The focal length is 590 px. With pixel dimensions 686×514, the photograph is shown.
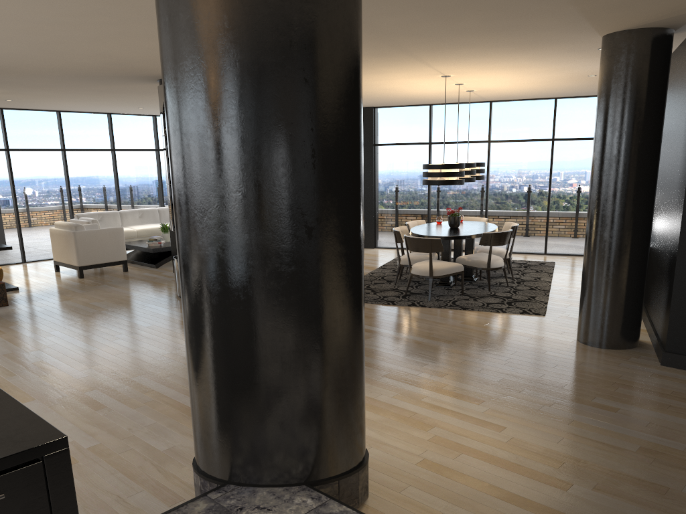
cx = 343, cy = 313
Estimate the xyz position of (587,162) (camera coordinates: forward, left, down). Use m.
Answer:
(10.28, -4.25, -2.62)

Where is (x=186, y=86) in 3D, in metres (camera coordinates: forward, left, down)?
(2.45, 0.65, -0.95)

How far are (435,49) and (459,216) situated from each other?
3.24 m

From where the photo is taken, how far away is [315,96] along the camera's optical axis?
245 centimetres

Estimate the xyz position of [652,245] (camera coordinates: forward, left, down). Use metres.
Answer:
(6.26, -3.28, -0.72)

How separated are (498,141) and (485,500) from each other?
8881mm

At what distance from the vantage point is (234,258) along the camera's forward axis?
2.58 metres

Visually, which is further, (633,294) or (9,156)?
(9,156)

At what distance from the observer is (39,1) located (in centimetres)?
371

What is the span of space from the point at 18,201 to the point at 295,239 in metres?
10.2

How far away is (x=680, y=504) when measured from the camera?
9.91 ft

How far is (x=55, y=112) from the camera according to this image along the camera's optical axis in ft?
36.1

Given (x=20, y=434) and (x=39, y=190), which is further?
(x=39, y=190)

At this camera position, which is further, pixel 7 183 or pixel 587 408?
pixel 7 183

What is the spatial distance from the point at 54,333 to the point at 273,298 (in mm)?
4632

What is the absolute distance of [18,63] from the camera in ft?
19.4

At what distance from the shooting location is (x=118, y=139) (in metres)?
12.0

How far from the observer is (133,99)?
9.35m

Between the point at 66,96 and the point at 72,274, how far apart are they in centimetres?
280

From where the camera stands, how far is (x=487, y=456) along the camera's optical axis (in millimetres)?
3542

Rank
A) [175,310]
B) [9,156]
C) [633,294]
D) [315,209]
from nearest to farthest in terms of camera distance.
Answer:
[315,209], [633,294], [175,310], [9,156]

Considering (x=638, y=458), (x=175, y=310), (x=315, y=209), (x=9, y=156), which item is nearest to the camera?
(x=315, y=209)

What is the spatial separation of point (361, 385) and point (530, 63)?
5.09 metres
